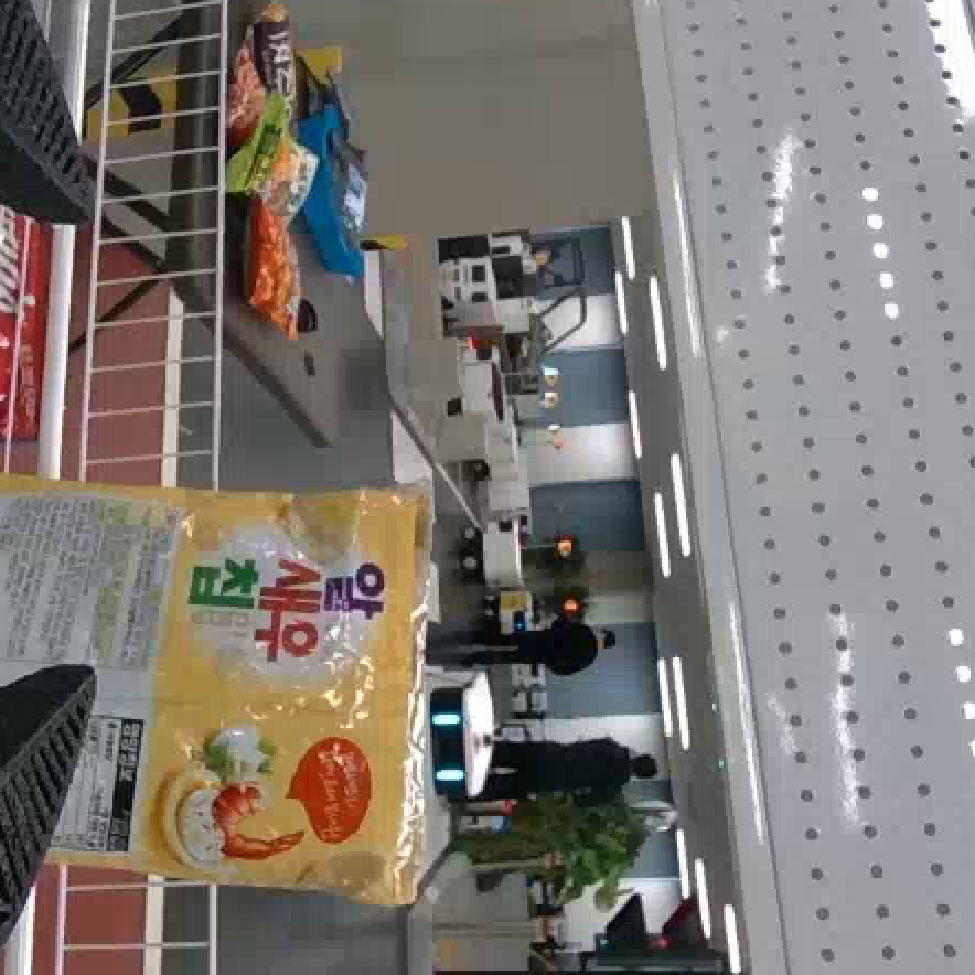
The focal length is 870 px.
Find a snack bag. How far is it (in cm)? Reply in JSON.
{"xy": [245, 623], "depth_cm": 37.9}
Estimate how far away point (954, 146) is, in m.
0.441
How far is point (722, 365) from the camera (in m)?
0.433
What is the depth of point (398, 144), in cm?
222.4
